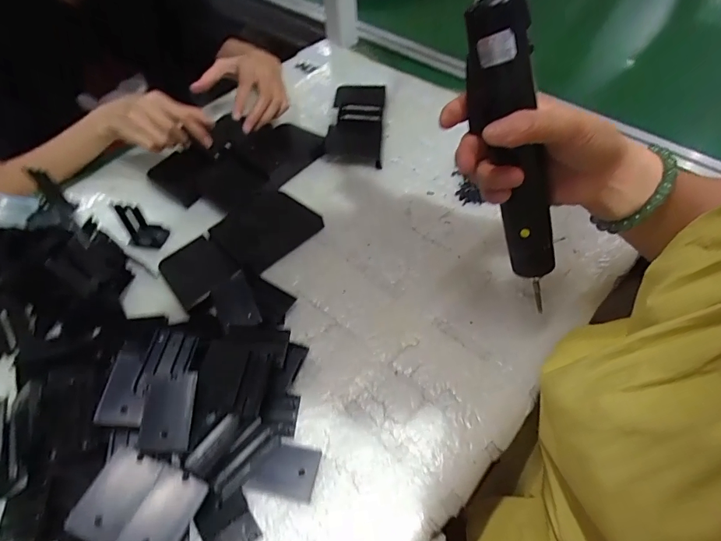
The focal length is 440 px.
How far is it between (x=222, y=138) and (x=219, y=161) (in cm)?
3.0

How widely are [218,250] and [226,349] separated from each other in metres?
0.120

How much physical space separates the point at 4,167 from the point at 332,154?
0.426 m

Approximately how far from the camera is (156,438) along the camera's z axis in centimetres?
31.4

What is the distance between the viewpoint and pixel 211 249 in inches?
17.33

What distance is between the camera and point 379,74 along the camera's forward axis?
2.127 feet

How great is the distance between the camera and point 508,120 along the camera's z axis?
0.892ft

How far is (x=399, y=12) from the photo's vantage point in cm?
80.7

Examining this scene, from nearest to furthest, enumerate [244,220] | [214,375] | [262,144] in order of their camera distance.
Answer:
[214,375]
[244,220]
[262,144]

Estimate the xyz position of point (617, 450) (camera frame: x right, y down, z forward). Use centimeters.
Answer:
(12.0, 8.3, 20.2)

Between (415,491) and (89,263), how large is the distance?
354 mm

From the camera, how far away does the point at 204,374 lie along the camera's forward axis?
0.338 m

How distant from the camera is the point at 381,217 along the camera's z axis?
47.9 cm

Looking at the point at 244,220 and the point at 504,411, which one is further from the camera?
the point at 244,220

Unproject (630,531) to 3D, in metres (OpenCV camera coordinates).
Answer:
(0.117, 0.113, 0.190)

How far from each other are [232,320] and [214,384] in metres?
0.071

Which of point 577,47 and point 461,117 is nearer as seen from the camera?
point 461,117

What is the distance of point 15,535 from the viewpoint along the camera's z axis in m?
0.304

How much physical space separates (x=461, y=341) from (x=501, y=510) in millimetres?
156

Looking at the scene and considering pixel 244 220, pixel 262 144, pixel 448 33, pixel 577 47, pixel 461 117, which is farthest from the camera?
pixel 448 33

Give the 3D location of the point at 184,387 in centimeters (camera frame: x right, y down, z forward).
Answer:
(-13.3, 8.8, 32.8)

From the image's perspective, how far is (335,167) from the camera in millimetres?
536

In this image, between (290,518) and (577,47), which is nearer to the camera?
(290,518)
